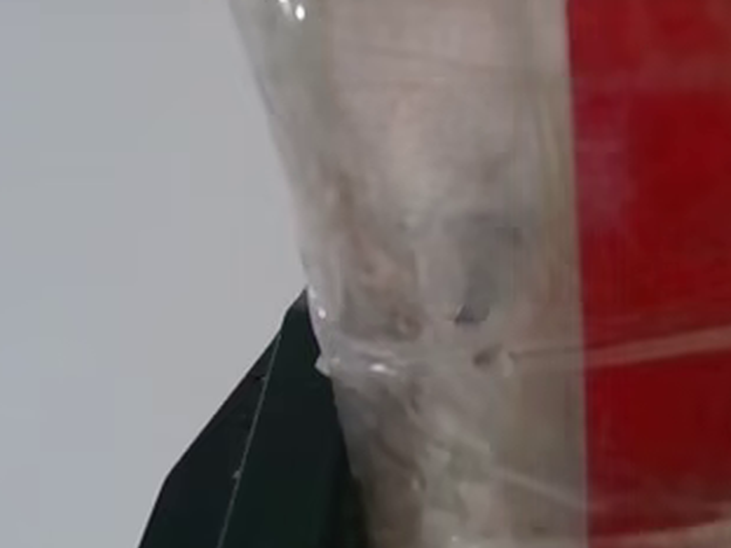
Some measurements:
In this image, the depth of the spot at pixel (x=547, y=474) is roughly 6 cm.
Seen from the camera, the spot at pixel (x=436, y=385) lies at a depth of 7 cm.
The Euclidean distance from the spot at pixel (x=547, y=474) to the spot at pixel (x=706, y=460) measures 1 cm.
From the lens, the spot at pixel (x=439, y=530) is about 7 cm away.
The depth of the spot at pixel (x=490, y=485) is 7 cm.
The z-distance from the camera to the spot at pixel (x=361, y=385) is 7 cm.
